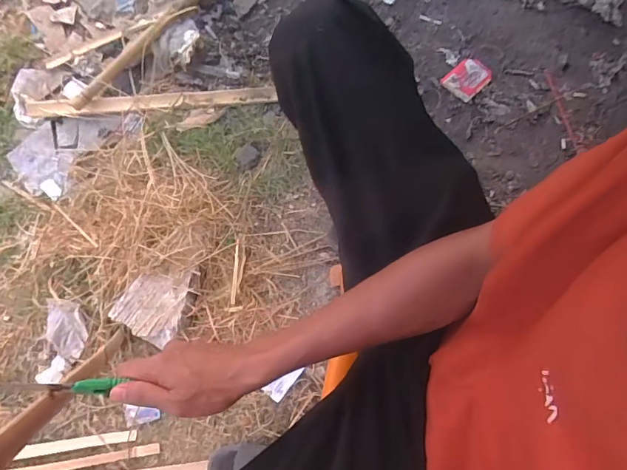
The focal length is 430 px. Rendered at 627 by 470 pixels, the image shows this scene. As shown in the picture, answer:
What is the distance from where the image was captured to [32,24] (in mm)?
1036

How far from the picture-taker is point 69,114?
939 mm

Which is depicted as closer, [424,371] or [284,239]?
[424,371]

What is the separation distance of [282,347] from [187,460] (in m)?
0.487

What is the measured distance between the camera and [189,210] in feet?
2.722

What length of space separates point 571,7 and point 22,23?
1312 millimetres

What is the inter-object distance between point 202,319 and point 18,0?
926 millimetres

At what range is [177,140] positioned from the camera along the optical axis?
91.0 cm

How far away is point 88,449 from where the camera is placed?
0.747m

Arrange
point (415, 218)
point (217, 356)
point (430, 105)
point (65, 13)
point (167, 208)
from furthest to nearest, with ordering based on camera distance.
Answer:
point (65, 13)
point (430, 105)
point (167, 208)
point (415, 218)
point (217, 356)

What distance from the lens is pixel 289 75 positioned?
0.444 meters

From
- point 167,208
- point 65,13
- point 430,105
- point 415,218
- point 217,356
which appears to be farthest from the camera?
point 65,13

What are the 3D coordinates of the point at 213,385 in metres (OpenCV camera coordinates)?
(-0.088, 0.132, 0.381)

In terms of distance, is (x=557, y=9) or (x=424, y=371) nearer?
(x=424, y=371)

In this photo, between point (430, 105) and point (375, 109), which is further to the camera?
point (430, 105)

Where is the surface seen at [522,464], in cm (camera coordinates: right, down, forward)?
(14.6, 16.0, 30.2)

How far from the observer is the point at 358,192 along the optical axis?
467 mm

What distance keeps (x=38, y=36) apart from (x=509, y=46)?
3.600 feet

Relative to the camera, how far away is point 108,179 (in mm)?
865

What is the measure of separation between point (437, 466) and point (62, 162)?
2.994ft

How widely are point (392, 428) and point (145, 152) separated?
726mm

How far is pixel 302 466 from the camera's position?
15.23 inches

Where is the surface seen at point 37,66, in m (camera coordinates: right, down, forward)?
(-0.627, -0.382, 0.984)
